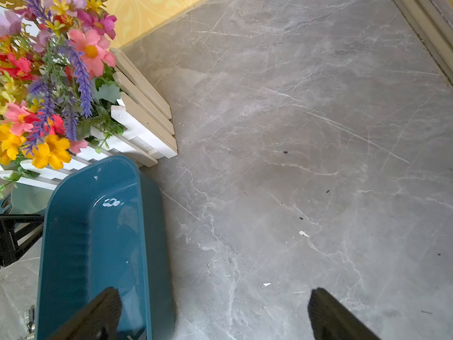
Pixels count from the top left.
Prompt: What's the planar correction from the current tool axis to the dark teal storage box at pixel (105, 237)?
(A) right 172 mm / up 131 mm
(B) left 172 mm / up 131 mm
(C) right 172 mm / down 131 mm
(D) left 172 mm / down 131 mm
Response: D

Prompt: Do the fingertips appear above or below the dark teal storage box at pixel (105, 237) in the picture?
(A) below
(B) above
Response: A

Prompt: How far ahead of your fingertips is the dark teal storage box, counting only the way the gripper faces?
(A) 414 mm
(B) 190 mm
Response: B

